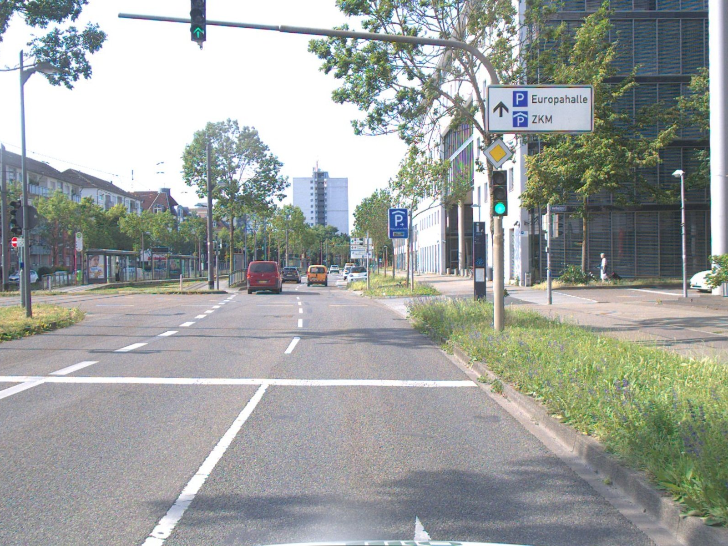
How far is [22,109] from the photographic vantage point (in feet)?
60.4

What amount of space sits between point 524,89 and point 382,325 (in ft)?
26.8

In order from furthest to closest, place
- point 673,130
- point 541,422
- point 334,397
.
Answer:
point 673,130 → point 334,397 → point 541,422

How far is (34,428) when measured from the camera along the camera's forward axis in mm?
6968

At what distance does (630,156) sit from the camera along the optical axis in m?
34.6

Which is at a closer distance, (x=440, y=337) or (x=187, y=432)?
(x=187, y=432)

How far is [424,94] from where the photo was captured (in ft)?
50.1

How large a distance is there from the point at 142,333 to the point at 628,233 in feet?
103

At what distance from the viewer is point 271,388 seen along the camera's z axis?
369 inches

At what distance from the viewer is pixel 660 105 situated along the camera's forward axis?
1475 inches

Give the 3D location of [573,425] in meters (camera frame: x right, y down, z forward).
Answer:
(1.90, 1.32, 6.68)

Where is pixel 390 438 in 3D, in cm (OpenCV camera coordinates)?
(25, 147, 684)

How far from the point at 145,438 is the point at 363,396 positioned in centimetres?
295

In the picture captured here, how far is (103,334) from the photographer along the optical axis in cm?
1654

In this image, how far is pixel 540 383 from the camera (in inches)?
319

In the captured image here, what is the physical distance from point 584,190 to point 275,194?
25405 millimetres

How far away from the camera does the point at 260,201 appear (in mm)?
54538

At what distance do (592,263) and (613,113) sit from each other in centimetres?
878

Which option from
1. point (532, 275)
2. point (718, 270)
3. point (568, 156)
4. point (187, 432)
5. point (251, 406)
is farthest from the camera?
point (532, 275)

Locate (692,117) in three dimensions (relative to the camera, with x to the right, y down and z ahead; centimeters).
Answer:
(1712, -771, 3820)

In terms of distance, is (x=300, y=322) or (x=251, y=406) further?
(x=300, y=322)

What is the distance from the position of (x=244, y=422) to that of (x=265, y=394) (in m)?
1.69

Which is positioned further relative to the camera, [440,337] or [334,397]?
[440,337]
